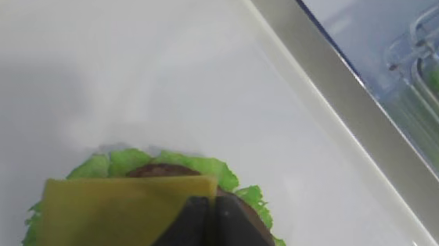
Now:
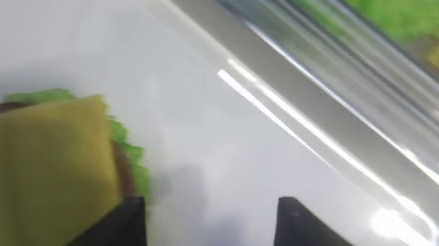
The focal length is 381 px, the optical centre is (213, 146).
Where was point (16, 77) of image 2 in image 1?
[168, 131]
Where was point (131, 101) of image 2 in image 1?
[271, 186]
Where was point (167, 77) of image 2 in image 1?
[312, 173]
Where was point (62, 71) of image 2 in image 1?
[213, 138]
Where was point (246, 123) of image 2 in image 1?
[383, 242]
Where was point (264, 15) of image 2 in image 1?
out of view
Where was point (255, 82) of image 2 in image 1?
[400, 203]
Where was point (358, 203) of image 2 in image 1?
out of view
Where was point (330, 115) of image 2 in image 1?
out of view
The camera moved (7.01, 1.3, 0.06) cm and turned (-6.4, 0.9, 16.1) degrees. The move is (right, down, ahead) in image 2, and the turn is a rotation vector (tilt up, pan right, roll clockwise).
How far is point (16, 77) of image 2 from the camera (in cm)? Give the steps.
Match in image 1: (168, 131)
Lens distortion: small
Without the rotation = (168, 131) rotated by (6.4, -0.9, -16.1) degrees = (153, 103)
Disparity in x = 153 - 16 = 137 px
Pixels from centre = 153 - 213 = -60 px
Depth = (focal length * move right - pixels from centre * move ahead) / disparity = (381 * 7.01 - (-60) * 0.06) / 137 = (2670.81 - (-3.6)) / 137 = 2674.41 / 137 = 19.5 cm
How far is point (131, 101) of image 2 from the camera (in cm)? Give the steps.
Match in image 1: (271, 186)
Lens distortion: small
Without the rotation = (271, 186) rotated by (6.4, -0.9, -16.1) degrees = (268, 127)
Disparity in x = 268 - 131 = 137 px
Pixels from centre = 268 - 213 = 55 px
Depth = (focal length * move right - pixels from centre * move ahead) / disparity = (381 * 7.01 - 55 * 0.06) / 137 = (2670.81 - 3.3) / 137 = 2667.51 / 137 = 19.5 cm
